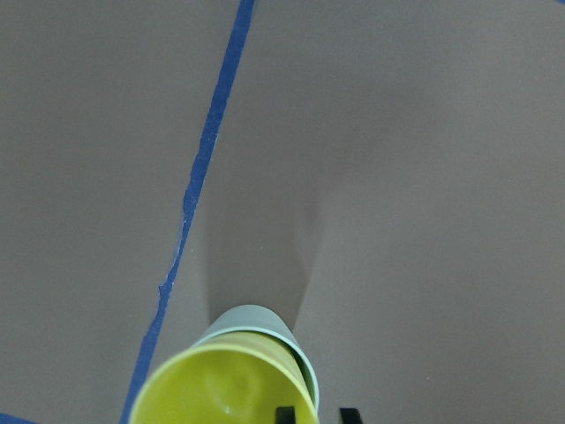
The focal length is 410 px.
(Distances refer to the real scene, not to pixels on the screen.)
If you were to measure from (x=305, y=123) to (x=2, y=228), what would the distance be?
0.22 metres

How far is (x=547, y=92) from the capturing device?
10.22 inches

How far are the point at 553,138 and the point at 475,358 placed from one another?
0.535ft

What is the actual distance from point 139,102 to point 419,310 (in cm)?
23.8

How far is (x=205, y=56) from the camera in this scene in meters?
0.26

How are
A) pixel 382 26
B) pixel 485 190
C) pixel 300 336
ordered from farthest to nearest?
pixel 300 336
pixel 485 190
pixel 382 26

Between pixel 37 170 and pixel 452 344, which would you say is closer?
pixel 37 170

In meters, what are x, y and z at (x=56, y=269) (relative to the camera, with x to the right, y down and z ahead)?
(-0.159, 0.042, 0.286)

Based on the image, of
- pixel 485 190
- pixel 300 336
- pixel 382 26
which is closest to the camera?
pixel 382 26

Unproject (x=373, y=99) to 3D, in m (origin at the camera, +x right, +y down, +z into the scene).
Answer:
(0.058, -0.071, 0.261)

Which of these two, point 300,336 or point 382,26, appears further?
point 300,336

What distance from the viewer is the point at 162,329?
0.29 metres

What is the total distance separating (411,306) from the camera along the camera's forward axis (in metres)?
0.29

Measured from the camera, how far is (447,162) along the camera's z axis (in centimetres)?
26.9

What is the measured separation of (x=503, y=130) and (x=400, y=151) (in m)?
0.07

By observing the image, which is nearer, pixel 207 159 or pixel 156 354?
pixel 207 159

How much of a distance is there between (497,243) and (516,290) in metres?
0.04

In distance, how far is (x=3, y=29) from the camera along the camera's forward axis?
25.3 cm

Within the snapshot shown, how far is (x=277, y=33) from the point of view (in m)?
0.25

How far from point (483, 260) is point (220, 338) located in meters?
0.19

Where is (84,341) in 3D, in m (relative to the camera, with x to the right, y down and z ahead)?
(-0.145, 0.096, 0.297)

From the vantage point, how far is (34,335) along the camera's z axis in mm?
296

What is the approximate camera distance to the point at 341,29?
0.829 ft
